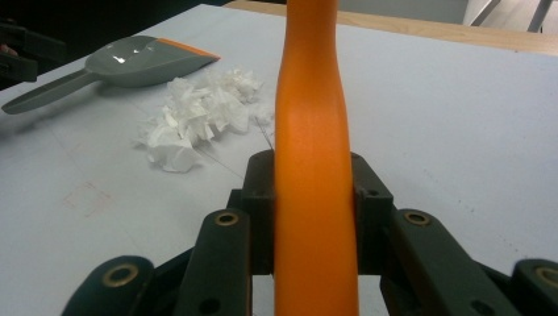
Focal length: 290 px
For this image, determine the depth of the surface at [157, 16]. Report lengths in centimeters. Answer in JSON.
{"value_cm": 61.2}
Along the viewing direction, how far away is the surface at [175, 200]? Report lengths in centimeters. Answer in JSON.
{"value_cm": 23.6}
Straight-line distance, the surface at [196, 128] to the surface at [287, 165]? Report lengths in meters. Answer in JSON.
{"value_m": 0.203}
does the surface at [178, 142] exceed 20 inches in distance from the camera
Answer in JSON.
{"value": false}
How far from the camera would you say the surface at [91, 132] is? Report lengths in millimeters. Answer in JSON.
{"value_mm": 332}
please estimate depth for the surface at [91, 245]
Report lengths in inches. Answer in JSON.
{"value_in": 8.6}
